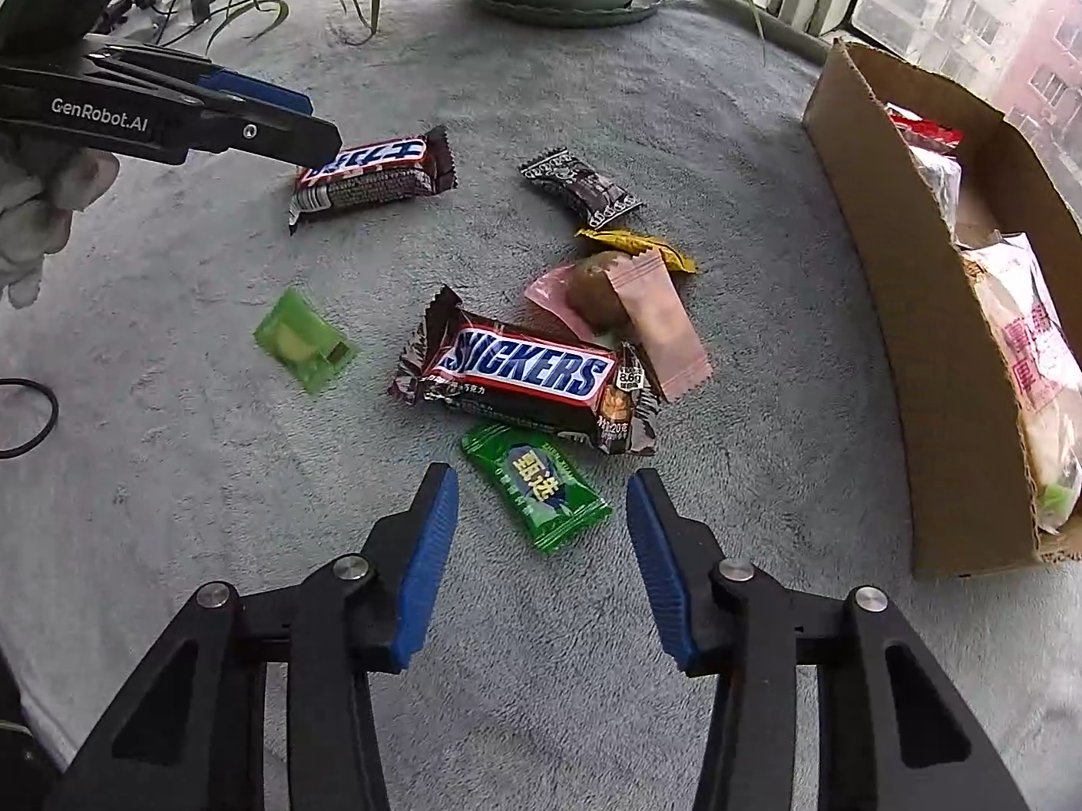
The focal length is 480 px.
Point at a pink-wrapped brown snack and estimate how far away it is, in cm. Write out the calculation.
Position in the image: (677, 356)
Opposite edges: (630, 258), (692, 387)
Size in the image = √((692 − 630)² + (387 − 258)²) = 143 px
Real size ≈ 4.9 cm
Depth = focal length × real size ÷ size in the image = 480 × 4.9 ÷ 143 = 16.4 cm
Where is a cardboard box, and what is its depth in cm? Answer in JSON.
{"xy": [890, 228], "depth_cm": 15.0}
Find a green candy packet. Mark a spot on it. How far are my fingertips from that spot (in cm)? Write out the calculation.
Where the fingertips would meet: at (541, 491), depth ≈ 12.9 cm
Green candy packet: at (554, 498), depth ≈ 13.6 cm
Ahead = object depth − fingertip depth = 13.6 − 12.9 = 0.7 cm
Right of the fingertips ≈ 0.4 cm
Down from the fingertips ≈ 0.4 cm
Straight-line distance = √(ahead² + right² + down²) = √(0.7² + 0.4² + 0.4²) = 0.9 cm
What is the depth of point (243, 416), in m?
0.152
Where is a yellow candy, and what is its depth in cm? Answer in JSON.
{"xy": [626, 242], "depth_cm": 16.1}
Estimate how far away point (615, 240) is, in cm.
16.1
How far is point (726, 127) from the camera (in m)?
0.215
